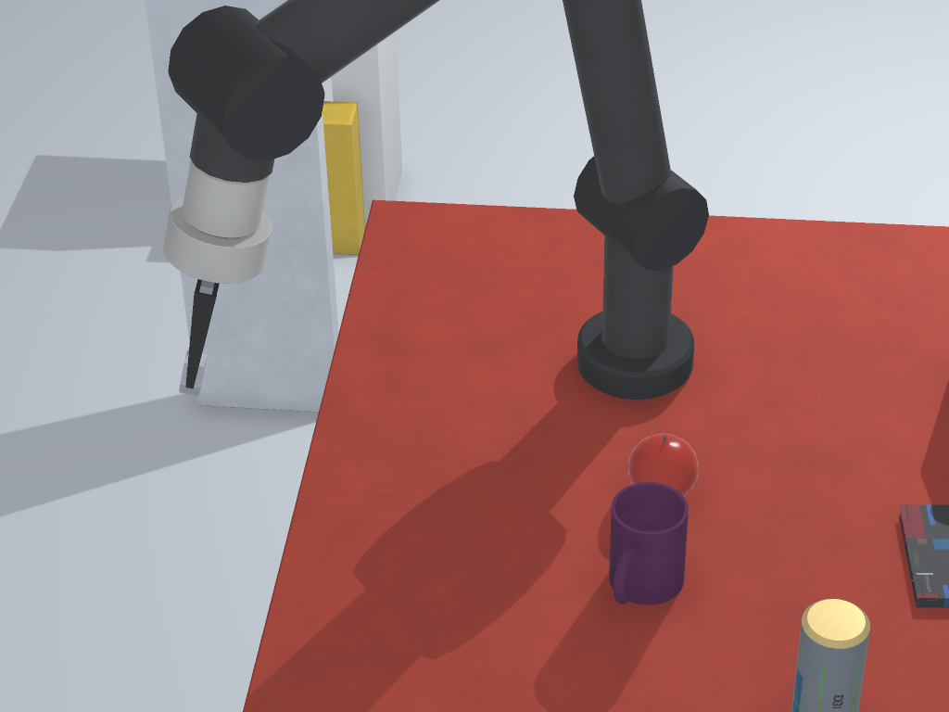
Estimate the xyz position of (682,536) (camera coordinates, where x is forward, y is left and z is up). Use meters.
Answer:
(1.829, -0.179, -0.155)

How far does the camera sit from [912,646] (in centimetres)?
181.6

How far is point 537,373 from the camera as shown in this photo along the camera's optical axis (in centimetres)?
211.3

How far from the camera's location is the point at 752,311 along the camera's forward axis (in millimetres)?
2185

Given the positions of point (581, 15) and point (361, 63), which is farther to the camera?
point (361, 63)

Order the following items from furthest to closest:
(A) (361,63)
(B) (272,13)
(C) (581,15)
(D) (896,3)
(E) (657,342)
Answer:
(D) (896,3), (A) (361,63), (E) (657,342), (C) (581,15), (B) (272,13)

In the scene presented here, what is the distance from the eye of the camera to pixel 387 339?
7.084ft

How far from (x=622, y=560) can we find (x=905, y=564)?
0.275 m

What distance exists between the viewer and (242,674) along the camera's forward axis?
264.4 centimetres

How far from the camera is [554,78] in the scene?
3730 mm

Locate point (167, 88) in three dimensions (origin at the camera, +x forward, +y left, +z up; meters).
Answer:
(2.713, 0.392, 0.341)

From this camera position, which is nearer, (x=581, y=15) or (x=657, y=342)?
(x=581, y=15)

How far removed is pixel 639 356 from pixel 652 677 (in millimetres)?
387

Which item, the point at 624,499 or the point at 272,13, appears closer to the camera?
the point at 272,13

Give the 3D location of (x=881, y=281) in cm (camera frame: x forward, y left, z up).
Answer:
(222.1, -42.5, 7.8)

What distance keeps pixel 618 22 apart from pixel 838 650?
0.561 meters

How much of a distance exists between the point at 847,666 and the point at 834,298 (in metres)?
0.627

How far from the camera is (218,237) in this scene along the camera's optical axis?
1699 mm

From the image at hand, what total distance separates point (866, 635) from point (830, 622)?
0.029 m

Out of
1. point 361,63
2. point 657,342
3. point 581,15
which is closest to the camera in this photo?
point 581,15

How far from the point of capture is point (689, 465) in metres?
1.931

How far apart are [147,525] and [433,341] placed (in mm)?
843

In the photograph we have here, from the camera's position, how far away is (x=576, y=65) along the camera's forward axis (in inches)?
73.57
